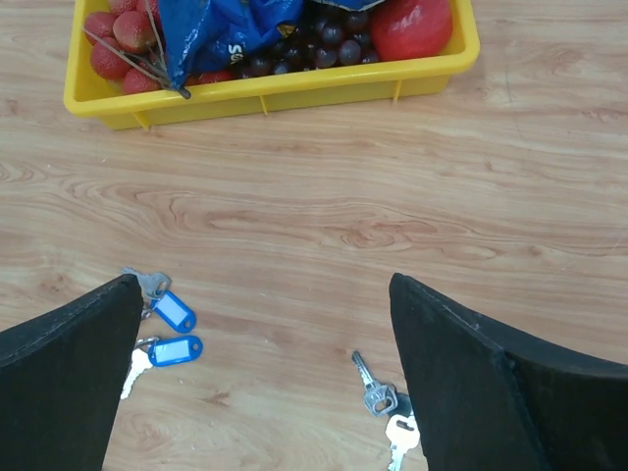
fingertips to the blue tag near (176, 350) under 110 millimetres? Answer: No
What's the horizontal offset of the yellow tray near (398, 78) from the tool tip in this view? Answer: Right by 119 millimetres
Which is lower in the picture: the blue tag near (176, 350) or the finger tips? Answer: The blue tag near (176, 350)
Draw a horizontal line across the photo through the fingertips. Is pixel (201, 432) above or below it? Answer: Below
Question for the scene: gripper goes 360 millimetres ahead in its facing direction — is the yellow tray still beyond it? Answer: No
